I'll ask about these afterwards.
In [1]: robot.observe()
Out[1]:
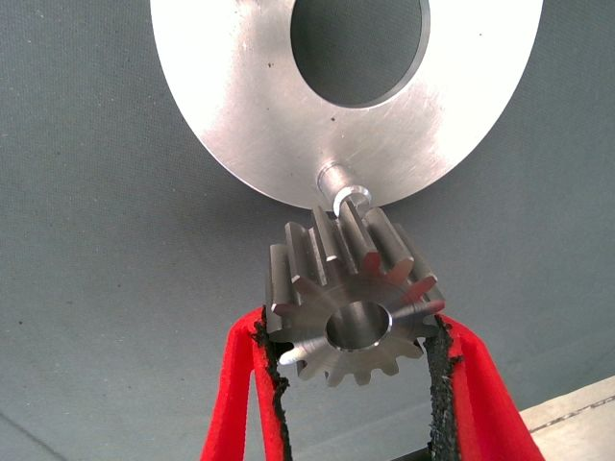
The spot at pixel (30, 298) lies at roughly 6.3 inches from the camera.
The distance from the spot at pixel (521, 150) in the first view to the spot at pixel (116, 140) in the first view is 6.8 inches.
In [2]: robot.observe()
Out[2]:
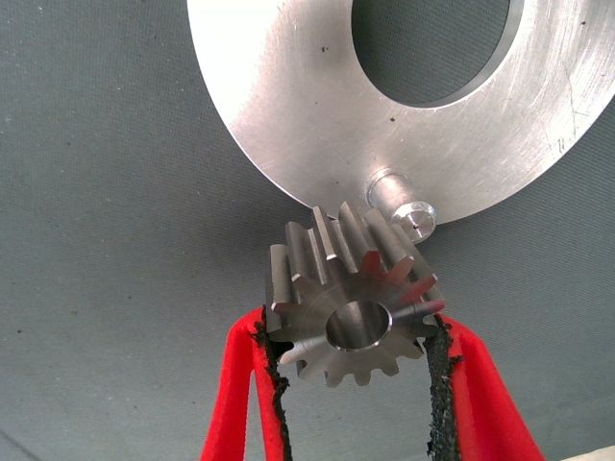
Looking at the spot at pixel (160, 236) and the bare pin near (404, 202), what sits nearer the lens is the bare pin near (404, 202).
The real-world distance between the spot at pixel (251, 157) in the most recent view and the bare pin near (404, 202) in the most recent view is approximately 1.9 inches.
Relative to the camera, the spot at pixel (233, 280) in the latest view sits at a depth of 5.8 inches.
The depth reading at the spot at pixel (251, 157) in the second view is 4.6 inches.
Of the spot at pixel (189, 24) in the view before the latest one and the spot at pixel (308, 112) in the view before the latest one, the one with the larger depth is the spot at pixel (308, 112) in the view before the latest one.
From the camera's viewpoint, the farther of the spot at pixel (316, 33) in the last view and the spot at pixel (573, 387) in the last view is the spot at pixel (573, 387) in the last view.
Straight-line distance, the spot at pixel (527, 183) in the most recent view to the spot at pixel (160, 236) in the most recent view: 5.2 inches.
